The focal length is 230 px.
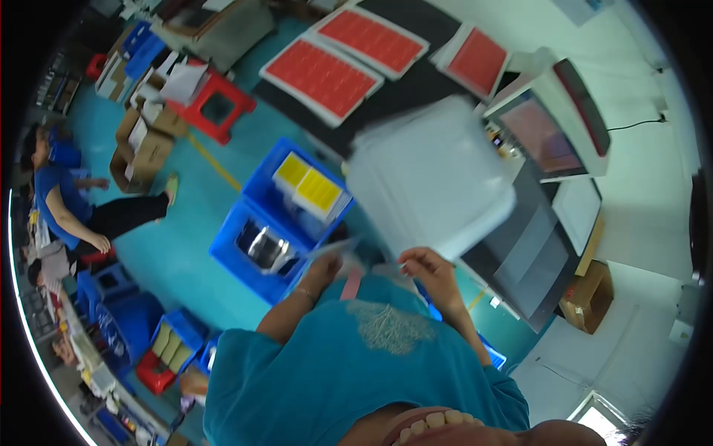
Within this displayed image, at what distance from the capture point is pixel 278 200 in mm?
1305

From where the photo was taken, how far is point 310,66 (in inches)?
19.04

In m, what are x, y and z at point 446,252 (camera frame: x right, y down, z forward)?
(0.198, 0.057, 0.482)

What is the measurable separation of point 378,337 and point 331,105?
0.51 m

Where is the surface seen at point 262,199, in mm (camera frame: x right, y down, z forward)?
(-530, -150, 1193)

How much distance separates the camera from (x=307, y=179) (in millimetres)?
1109

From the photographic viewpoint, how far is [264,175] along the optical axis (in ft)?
3.68

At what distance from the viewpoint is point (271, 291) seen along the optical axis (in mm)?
1208

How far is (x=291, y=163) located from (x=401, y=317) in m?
1.04

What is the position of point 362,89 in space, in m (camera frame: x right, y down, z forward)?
(0.012, -0.343, 0.501)

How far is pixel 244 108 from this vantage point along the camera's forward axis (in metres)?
1.20

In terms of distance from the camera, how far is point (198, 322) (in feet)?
4.38

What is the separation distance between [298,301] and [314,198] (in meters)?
0.72

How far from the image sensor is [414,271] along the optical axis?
37.0cm

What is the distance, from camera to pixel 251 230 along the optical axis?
125.9cm

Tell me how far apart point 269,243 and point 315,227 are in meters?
0.28

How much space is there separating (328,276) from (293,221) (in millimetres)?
797
